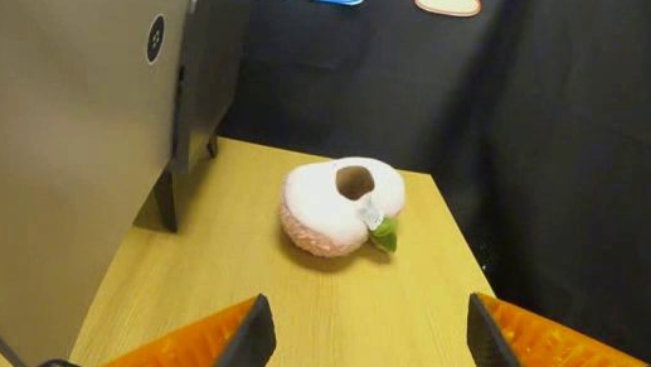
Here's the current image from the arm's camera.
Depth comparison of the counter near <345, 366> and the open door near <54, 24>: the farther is the counter.
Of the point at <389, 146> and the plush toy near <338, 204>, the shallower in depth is the plush toy near <338, 204>.
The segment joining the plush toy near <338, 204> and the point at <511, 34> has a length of 65.1 cm.
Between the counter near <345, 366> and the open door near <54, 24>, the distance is 41.8 cm.
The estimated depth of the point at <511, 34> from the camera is 79.7 cm.
